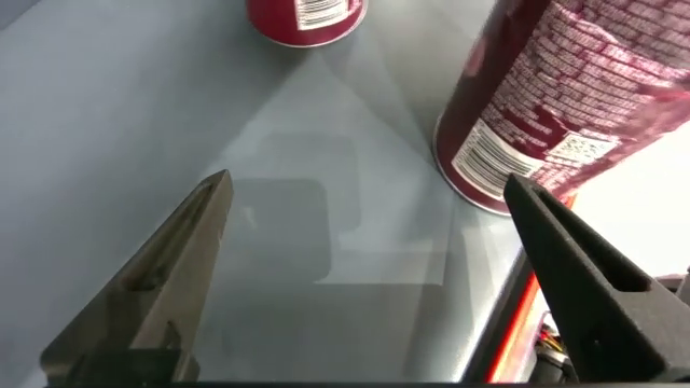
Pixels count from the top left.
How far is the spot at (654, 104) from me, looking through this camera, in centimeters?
7.9 centimeters
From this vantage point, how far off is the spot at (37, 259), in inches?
5.6 inches
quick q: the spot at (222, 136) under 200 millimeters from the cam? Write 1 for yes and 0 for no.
1
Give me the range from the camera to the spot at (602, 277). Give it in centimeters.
8.1 centimeters
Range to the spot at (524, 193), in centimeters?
11.1 centimeters
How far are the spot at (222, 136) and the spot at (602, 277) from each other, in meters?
0.148 meters
